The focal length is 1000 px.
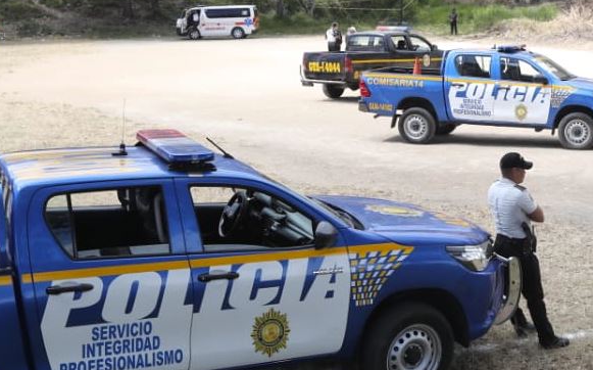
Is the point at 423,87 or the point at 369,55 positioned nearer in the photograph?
the point at 423,87

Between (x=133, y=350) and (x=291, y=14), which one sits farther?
(x=291, y=14)

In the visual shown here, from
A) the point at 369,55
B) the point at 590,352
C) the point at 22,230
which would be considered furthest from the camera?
the point at 369,55

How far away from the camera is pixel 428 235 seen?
678 cm

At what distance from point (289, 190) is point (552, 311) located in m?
3.35

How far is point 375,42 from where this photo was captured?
26547 millimetres

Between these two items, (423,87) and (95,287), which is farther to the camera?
(423,87)

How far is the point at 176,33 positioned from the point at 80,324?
53629mm

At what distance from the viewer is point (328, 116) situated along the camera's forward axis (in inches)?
920

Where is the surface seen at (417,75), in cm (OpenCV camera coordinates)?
(231, -209, 1901)

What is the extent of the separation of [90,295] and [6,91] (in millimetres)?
24127

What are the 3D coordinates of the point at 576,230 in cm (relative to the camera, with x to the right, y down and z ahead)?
(333, 54, 1172)

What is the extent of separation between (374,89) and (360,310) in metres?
13.2

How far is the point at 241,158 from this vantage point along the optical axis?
17089 millimetres

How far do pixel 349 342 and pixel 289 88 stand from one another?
23.3 meters

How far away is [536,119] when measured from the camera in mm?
18067

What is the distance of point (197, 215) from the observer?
7.14m

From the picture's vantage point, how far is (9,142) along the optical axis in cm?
1886

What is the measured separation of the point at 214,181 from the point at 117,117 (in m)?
17.0

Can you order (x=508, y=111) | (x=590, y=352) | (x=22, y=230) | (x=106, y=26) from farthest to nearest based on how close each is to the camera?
1. (x=106, y=26)
2. (x=508, y=111)
3. (x=590, y=352)
4. (x=22, y=230)

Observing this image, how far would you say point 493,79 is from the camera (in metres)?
18.3

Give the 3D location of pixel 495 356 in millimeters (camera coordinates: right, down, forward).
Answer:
(1542, 1328, 7655)

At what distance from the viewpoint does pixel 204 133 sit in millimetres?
20507
